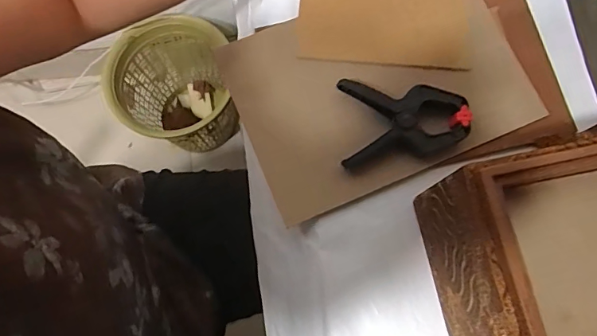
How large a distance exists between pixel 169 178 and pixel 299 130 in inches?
8.87

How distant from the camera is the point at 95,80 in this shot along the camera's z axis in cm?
120.8

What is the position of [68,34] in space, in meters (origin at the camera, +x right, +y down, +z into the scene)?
(-0.178, -0.103, 0.349)

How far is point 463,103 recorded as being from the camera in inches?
14.59

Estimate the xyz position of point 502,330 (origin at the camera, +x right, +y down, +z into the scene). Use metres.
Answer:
(0.115, 0.092, 0.254)

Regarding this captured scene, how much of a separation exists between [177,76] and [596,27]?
0.933 m

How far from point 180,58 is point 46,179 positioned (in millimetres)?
994

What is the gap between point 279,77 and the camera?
0.396 m

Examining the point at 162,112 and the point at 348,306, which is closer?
the point at 348,306

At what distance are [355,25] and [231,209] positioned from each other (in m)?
0.264

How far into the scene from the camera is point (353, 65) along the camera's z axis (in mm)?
397

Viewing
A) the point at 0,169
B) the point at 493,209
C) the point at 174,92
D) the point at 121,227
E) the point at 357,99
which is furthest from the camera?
the point at 174,92

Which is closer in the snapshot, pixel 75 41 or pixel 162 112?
pixel 75 41

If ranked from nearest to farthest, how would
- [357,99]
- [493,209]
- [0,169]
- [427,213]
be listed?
[0,169] → [493,209] → [427,213] → [357,99]

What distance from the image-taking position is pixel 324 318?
0.377 meters

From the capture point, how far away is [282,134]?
15.25 inches

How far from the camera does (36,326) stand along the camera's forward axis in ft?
0.672

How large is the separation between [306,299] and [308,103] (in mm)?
170

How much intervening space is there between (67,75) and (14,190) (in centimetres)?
115.4

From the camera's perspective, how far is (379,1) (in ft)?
1.316

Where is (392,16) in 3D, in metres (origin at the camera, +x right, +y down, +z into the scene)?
(0.084, -0.134, 0.400)

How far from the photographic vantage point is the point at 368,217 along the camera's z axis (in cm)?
38.0

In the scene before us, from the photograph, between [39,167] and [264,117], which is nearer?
[39,167]
